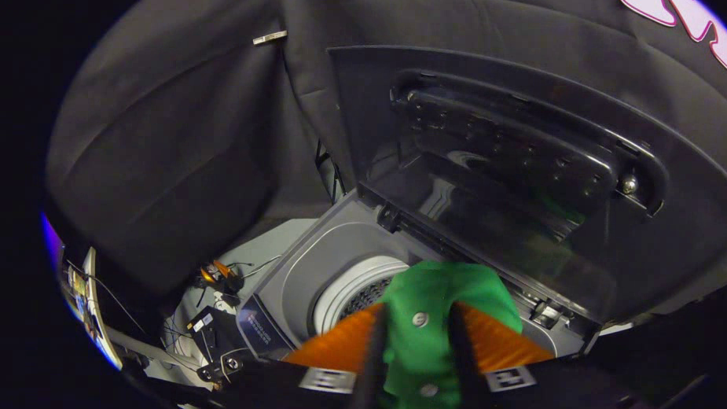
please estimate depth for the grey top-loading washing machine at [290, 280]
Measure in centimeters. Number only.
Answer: 31.7
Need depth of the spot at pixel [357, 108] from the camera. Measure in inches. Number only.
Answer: 9.3
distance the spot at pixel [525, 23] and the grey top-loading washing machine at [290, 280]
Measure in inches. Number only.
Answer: 24.3
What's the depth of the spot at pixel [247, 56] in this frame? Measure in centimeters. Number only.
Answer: 64.9
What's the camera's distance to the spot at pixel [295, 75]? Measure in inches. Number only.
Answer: 29.9
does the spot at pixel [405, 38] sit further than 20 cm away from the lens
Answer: yes
